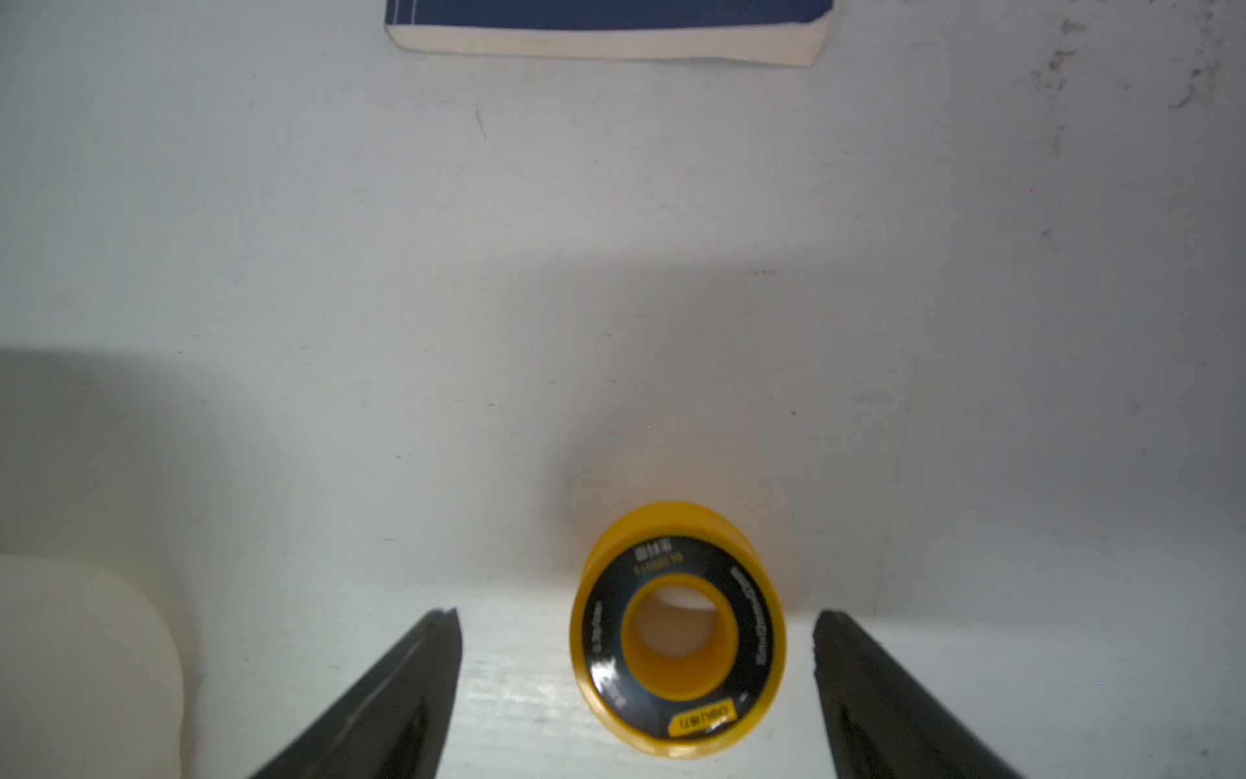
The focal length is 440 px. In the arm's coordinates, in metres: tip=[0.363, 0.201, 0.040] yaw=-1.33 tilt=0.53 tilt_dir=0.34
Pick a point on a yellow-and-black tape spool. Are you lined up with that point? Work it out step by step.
Yellow-and-black tape spool: at (681, 707)
Where the gripper would land: (632, 605)
Gap right in the image ≈ 0.012 m
Gap up in the image ≈ -0.023 m
Image right, in the arm's axes = (cos(yaw), sin(yaw)) = (cos(-1.33), sin(-1.33)) = (0.238, -0.971)
Image up, in the arm's axes = (-sin(yaw), cos(yaw)) = (0.971, 0.238)
Move = gap right × image right + gap up × image up = 0.012 × (0.238, -0.971) + (-0.023) × (0.971, 0.238) = (-0.019, -0.017) m
Goal = tip + move = (0.363, 0.201) + (-0.019, -0.017) = (0.344, 0.184) m
Length of the move = √((-0.019)² + (-0.017)²) = 0.025 m
Lined up (within 0.02 m)? 0.025 ≥ 0.02, so no
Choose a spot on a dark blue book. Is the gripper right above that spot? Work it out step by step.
Dark blue book: at (763, 30)
Where the gripper would land: (632, 605)
Gap right in the image ≈ 0.036 m
Gap up in the image ≈ 0.146 m
Image right, in the arm's axes = (cos(yaw), sin(yaw)) = (cos(-1.33), sin(-1.33)) = (0.238, -0.971)
Image up, in the arm's axes = (-sin(yaw), cos(yaw)) = (0.971, 0.238)
Move = gap right × image right + gap up × image up = 0.036 × (0.238, -0.971) + 0.146 × (0.971, 0.238) = (0.150, 0.000) m
Goal = tip + move = (0.363, 0.201) + (0.150, 0.000) = (0.513, 0.201) m
Length of the move = √(0.150² + 0.000²) = 0.150 m
Lined up (within 0.02 m)? 0.150 ≥ 0.02, so no
